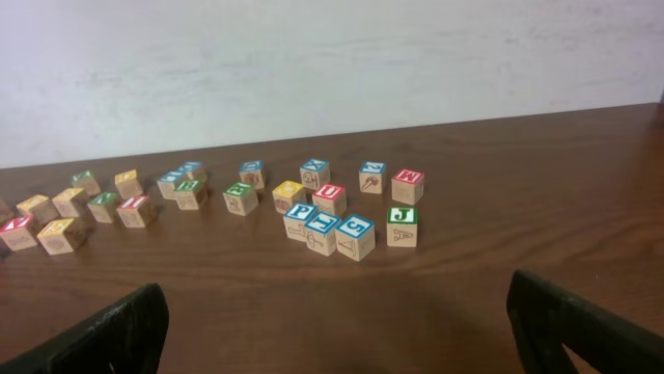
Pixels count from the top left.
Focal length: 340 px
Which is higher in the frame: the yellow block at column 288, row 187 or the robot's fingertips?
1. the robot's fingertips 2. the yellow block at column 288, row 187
2. the yellow block at column 288, row 187

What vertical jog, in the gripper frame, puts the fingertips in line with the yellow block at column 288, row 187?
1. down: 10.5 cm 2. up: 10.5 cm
1. down: 10.5 cm

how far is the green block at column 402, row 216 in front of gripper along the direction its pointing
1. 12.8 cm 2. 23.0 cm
2. 23.0 cm

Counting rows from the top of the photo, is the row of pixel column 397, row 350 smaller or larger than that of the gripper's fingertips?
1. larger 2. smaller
1. larger

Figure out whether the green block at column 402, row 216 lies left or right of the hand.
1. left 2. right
2. right

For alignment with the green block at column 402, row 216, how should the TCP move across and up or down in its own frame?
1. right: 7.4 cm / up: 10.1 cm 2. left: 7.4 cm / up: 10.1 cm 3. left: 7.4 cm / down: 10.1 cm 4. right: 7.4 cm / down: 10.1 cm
4. right: 7.4 cm / down: 10.1 cm

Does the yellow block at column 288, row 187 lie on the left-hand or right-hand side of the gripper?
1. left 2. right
1. left

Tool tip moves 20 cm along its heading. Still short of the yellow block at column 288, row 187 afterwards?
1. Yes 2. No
1. Yes

